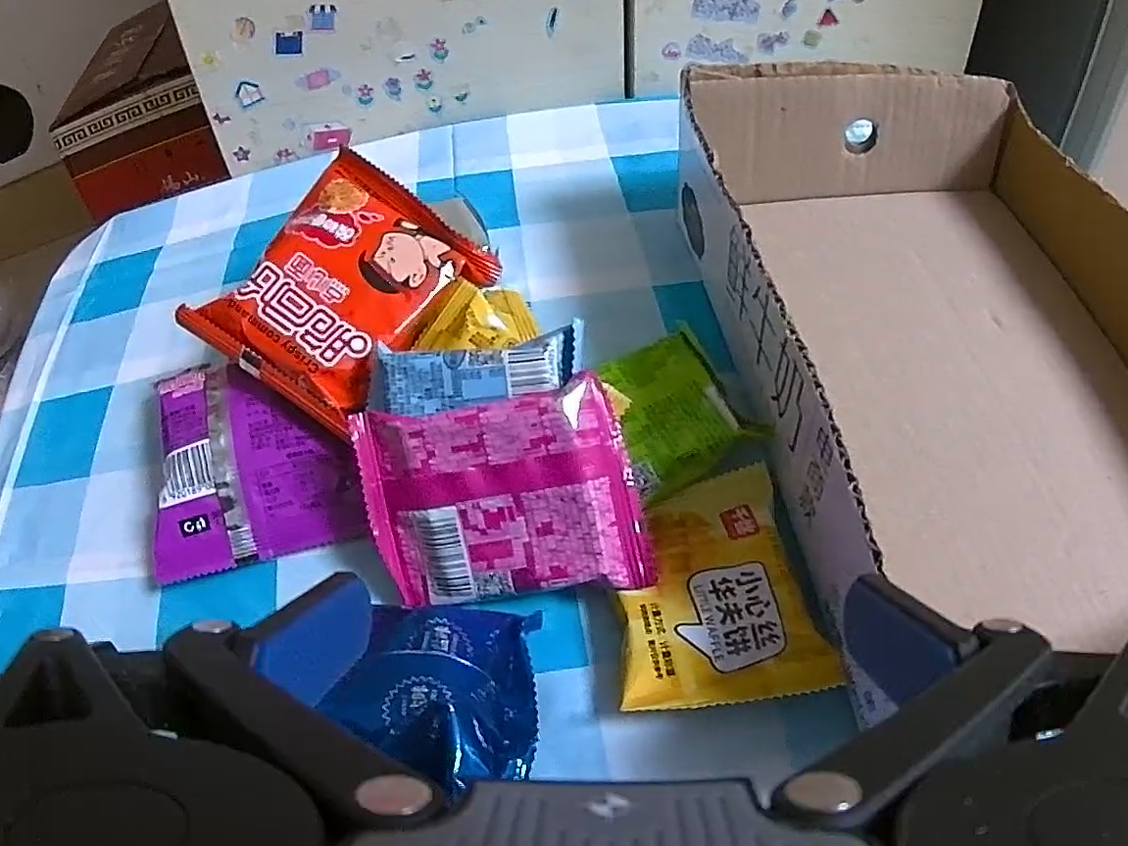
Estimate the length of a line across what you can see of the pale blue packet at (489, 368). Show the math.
Actual size: about 7.2 cm
Edges: (372, 383), (581, 358)
Size in pixels = sqrt((581 - 372)^2 + (383 - 358)^2) = 210 px
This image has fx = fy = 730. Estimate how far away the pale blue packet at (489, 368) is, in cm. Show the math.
Depth = focal length * actual size / size in pixels = 730 * 7.2 / 210 = 25.0 cm
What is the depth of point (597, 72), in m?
0.41
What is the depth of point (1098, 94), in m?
0.40
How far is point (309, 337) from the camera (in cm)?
24.8
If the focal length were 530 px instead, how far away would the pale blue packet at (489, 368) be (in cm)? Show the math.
Depth = focal length * actual size / size in pixels = 530 * 7.2 / 210 = 18.2 cm
